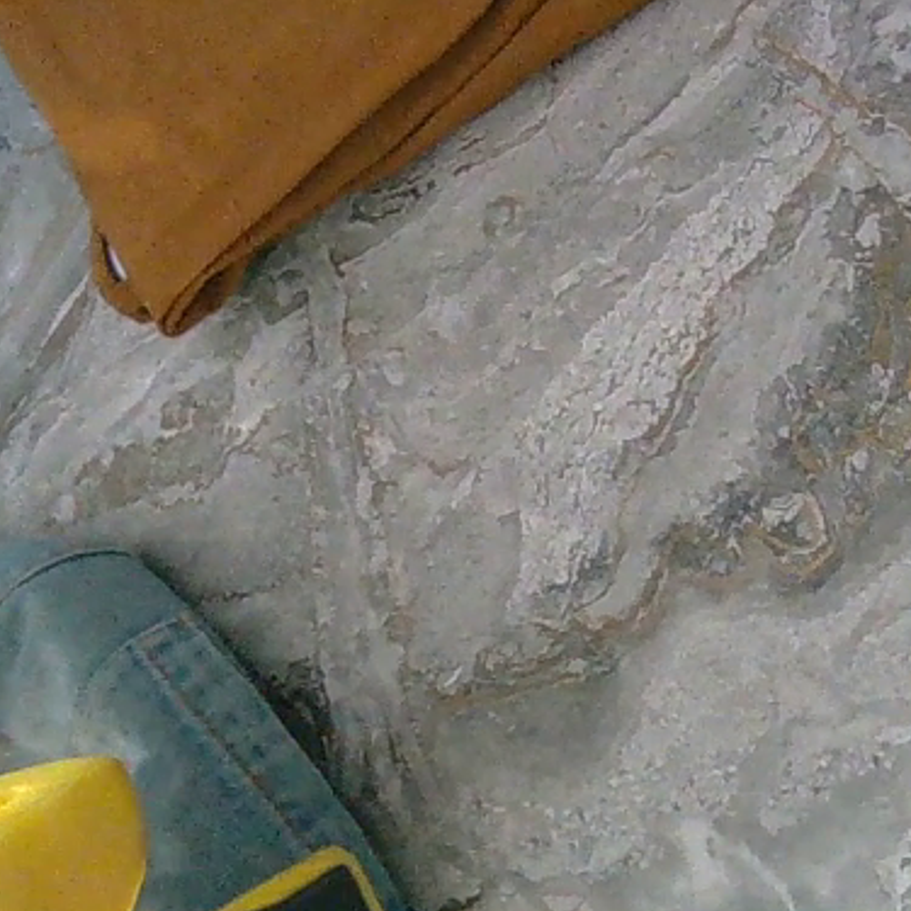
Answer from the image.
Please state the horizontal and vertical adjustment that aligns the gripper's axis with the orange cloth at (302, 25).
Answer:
You'd move 9.6 cm left and 6.3 cm up.
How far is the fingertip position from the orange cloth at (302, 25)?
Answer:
29.1 cm from the fingertips.
